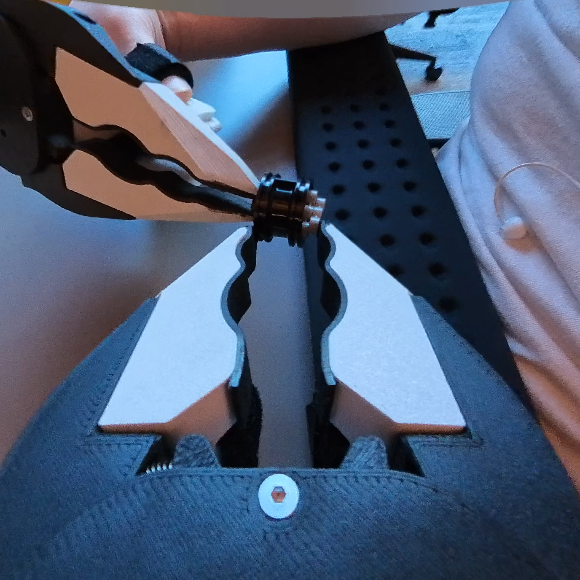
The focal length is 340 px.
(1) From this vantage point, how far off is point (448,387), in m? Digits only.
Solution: 0.072
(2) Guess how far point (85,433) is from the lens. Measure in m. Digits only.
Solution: 0.065
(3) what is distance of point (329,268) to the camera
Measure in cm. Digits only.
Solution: 10.6
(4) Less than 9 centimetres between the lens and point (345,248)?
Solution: no
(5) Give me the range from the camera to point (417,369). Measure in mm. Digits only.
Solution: 76
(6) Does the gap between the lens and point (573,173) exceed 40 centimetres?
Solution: no
